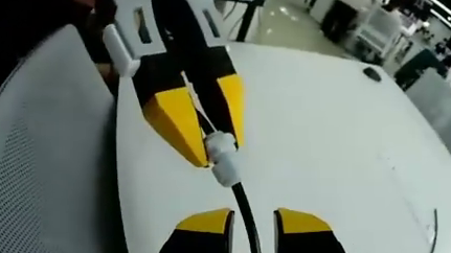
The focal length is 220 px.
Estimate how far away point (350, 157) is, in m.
0.46
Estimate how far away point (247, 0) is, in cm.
57.1
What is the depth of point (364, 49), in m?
2.92
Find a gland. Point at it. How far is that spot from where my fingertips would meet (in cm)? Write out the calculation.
Where the fingertips would meet: at (252, 204), depth ~ 12.5 cm
Gland: at (220, 153), depth ~ 11.6 cm
Forward = object depth - fingertip depth = 11.6 - 12.5 = -0.9 cm
Right of the fingertips ~ -1.8 cm
Down from the fingertips ~ -3.5 cm
Total distance = sqrt(forward**2 + right**2 + down**2) = sqrt((-0.9)**2 + (-1.8)**2 + (-3.5)**2) = 4.0 cm
